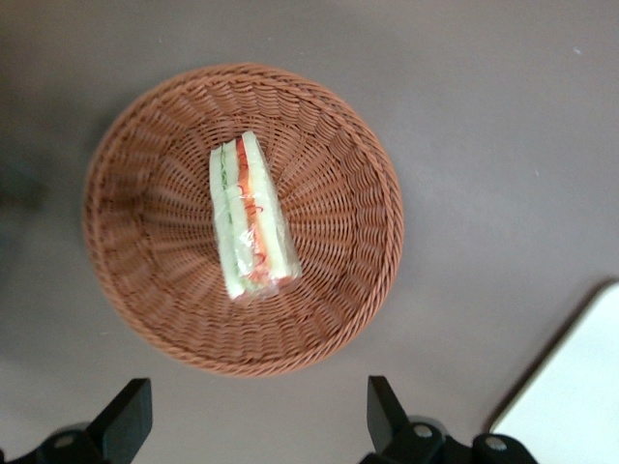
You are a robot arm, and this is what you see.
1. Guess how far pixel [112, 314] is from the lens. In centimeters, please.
41.4 cm
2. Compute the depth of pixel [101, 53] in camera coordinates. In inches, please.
14.0 in
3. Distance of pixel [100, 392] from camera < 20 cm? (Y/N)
N
